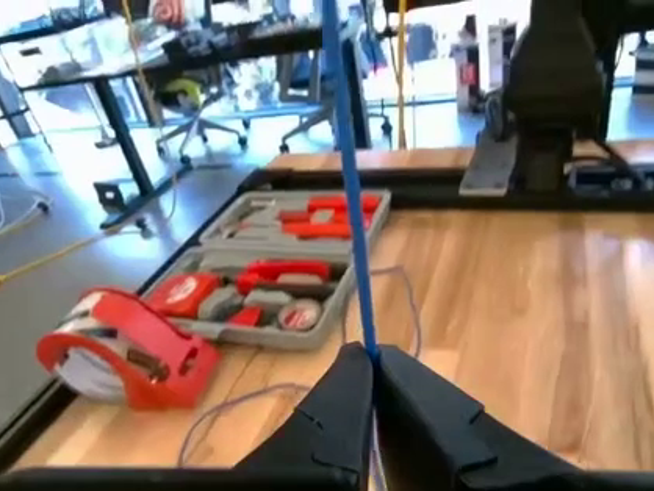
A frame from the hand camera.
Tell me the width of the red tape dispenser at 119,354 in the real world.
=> ~11.9 centimeters
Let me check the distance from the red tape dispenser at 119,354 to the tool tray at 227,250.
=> ~20.4 centimeters
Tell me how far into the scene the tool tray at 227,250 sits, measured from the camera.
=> ~55.7 centimeters
